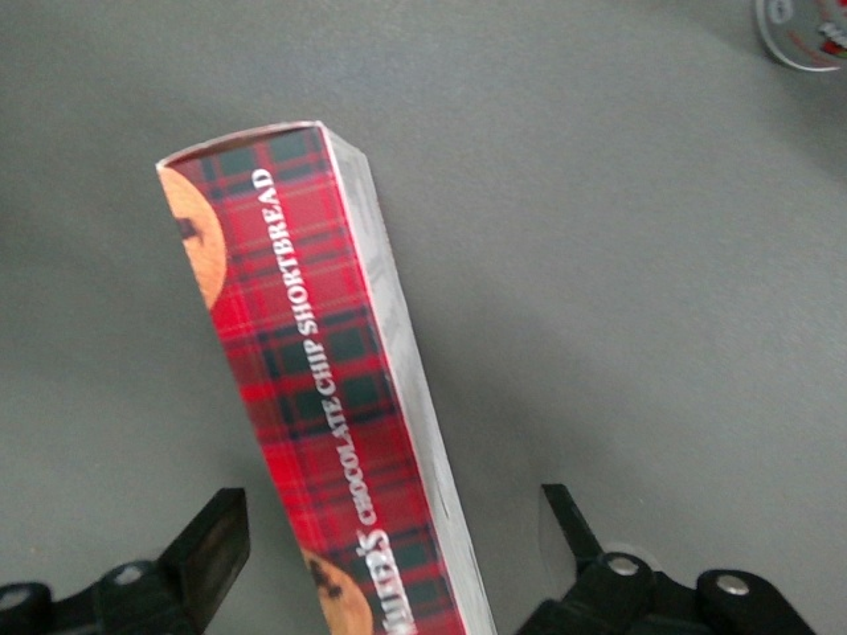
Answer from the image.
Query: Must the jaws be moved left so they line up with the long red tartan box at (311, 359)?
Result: yes
